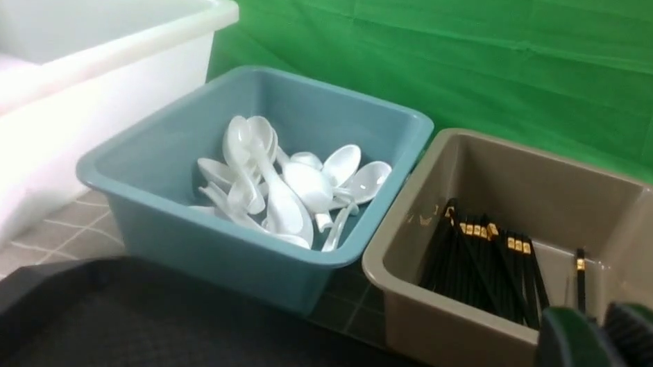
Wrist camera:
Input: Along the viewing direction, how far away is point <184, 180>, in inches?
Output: 22.1 inches
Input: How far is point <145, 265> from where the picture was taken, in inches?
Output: 19.8 inches
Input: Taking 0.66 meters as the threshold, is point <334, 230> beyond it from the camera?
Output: No
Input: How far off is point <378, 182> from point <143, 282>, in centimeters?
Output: 22.6 centimeters
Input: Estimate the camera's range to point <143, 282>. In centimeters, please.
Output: 48.7 centimeters
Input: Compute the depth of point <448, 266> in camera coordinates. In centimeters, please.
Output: 53.2 centimeters
